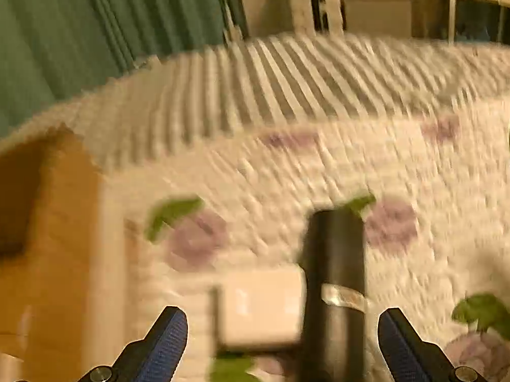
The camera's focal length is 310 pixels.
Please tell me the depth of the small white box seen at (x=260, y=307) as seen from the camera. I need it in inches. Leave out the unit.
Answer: 7.0
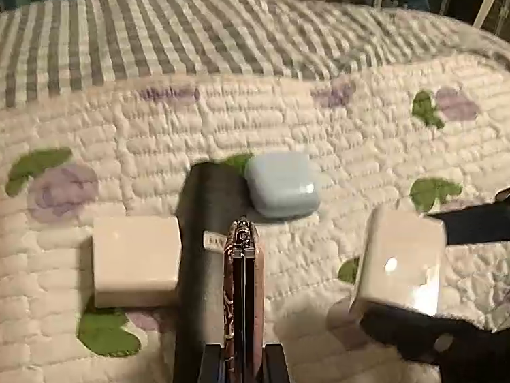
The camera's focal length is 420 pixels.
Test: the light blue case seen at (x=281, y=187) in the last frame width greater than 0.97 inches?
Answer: yes
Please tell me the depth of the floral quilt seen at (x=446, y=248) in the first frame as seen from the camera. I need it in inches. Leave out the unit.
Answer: 8.0
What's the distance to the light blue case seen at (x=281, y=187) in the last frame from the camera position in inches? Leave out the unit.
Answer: 10.5
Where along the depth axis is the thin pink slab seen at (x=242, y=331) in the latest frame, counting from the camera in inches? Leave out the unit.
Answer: 4.0
